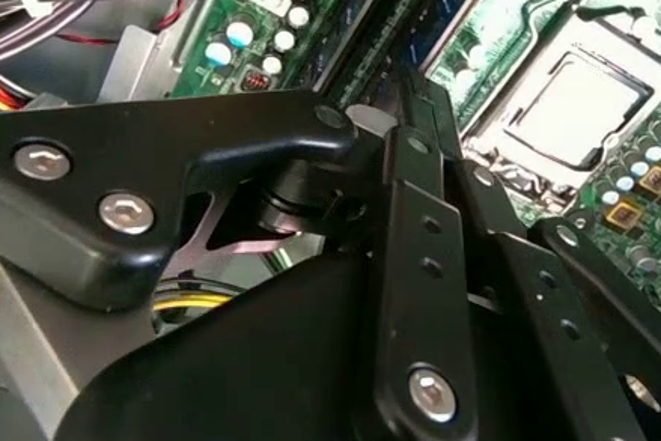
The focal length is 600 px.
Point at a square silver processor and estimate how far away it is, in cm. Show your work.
Location: (589, 86)
Edge pixels: (521, 167), (628, 37)
Span in pixels = sqrt((628 - 521)^2 + (167 - 37)^2) = 168 px
Real span ≈ 5.5 cm
Depth = focal length * real span / span in pixels = 600 * 5.5 / 168 = 19.6 cm
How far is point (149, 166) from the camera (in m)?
0.083
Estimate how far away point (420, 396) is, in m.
0.064
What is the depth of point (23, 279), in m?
0.072
